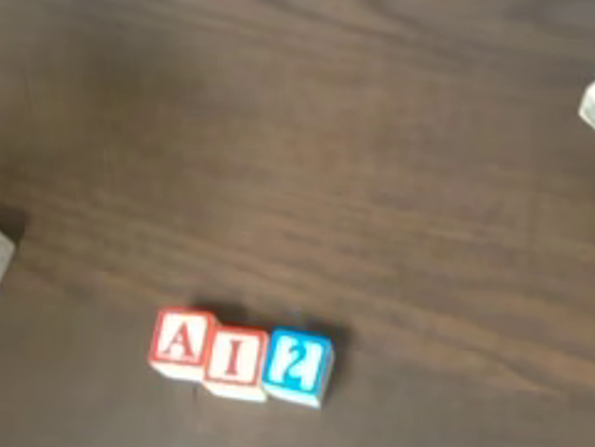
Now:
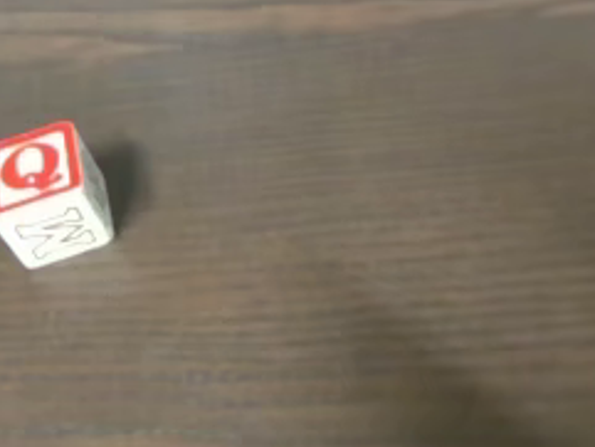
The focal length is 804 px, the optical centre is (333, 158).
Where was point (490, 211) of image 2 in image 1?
out of view
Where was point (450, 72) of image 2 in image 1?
out of view
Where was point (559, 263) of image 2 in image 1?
out of view
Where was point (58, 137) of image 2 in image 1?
out of view
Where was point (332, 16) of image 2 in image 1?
out of view
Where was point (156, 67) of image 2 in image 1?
[547, 413]
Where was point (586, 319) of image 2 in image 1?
out of view
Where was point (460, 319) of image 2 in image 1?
out of view
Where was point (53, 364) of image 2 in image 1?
out of view
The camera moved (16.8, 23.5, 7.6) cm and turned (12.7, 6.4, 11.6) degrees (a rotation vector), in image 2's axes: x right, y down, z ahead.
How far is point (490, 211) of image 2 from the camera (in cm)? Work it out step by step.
In image 1: out of view, so can't triangulate
Depth: about 25.3 cm
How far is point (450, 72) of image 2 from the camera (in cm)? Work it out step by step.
In image 1: out of view, so can't triangulate
Depth: about 29.2 cm
